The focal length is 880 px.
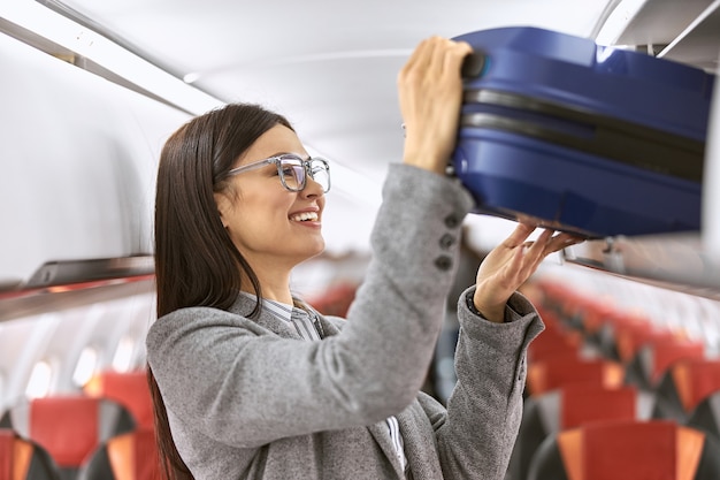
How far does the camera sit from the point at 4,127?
2094 millimetres

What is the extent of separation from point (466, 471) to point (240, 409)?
0.60m

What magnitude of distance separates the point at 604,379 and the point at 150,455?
12.8 ft

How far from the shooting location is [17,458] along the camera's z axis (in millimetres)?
3146

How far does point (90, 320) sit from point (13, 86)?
255 inches

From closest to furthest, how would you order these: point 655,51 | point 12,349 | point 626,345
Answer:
point 655,51 → point 12,349 → point 626,345

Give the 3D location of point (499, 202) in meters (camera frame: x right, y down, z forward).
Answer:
(0.20, -0.05, 1.23)

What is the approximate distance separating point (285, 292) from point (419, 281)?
63 cm

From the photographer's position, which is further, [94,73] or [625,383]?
[625,383]

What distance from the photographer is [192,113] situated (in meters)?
3.16

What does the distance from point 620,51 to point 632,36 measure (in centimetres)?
88

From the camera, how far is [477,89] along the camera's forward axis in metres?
1.22

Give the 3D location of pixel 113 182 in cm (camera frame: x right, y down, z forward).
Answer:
(-72, -17, 256)

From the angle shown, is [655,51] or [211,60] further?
[211,60]

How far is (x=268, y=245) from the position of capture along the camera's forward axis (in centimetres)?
165

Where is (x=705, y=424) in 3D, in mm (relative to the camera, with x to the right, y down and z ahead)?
(1632, 869, 4137)

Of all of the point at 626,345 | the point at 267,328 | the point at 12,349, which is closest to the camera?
the point at 267,328

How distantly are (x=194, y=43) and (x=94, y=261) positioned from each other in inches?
30.6

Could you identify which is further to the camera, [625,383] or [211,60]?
[625,383]

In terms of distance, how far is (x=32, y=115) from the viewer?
87.0 inches

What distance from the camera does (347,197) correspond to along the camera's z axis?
22.8ft

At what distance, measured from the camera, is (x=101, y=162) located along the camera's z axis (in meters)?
2.51

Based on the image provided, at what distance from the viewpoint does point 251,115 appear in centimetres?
171
